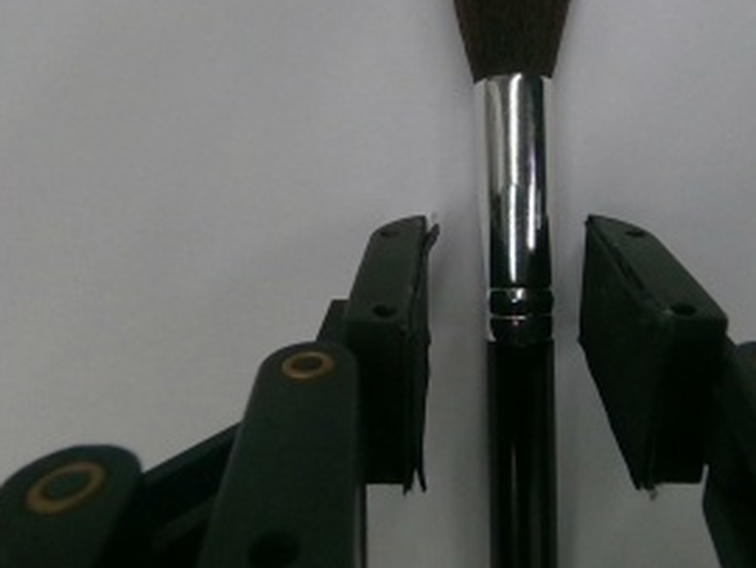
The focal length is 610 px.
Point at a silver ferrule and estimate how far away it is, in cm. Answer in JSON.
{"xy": [511, 96], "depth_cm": 9.3}
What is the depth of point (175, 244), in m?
0.120
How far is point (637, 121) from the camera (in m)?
0.114
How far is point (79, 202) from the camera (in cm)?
12.2
